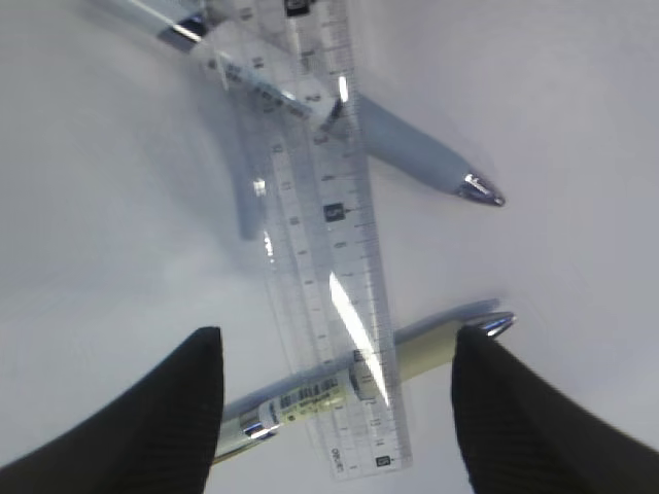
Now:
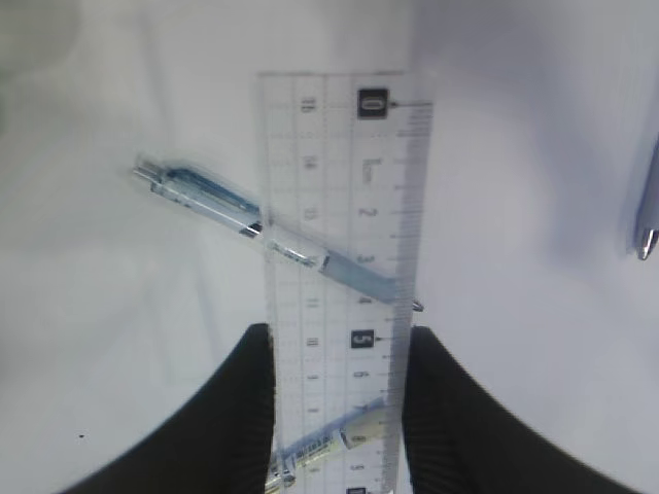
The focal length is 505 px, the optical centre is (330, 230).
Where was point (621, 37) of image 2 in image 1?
out of view
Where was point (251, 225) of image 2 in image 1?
[183, 23]
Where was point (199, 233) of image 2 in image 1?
[70, 33]
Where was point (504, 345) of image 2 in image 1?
[621, 264]
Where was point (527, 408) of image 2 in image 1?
[628, 351]
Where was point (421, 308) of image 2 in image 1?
[497, 198]
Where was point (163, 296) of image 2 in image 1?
[17, 163]
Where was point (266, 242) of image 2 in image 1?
[217, 60]
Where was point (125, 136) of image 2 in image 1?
out of view
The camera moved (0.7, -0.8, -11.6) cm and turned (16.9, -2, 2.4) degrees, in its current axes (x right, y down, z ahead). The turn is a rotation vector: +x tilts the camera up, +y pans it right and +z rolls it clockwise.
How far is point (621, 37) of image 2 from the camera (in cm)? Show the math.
In image 1: out of view, so can't triangulate
Depth by eye ≈ 23.0 cm
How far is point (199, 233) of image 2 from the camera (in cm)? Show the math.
In image 1: (70, 33)
Lens distortion: small
Corrected for the turn = (70, 33) rotated by (-16.9, 2, -2.4) degrees = (103, 202)
Parallax in x = 103 - 199 = -96 px
Pixels from centre = 103 - 330 = -227 px
Depth = (focal length × move right - pixels from centre × move ahead) / parallax = (505 × 0.7 - (-227) × (-11.6)) / (-96) = (353.5 - 2633.2) / (-96) = -2279.7 / (-96) = 23.7 cm
